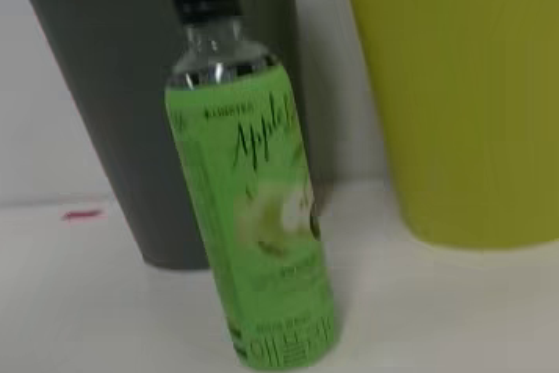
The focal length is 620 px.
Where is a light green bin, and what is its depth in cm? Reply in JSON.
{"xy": [490, 55], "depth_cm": 37.5}
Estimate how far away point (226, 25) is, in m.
0.284
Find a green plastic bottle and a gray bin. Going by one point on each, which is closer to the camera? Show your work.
Green plastic bottle: at (234, 124), depth ~ 28.4 cm
Gray bin: at (116, 44), depth ~ 40.2 cm
Comparison: 28.4 < 40.2
Answer: green plastic bottle
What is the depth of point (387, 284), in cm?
42.6
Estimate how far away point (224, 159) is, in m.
0.290
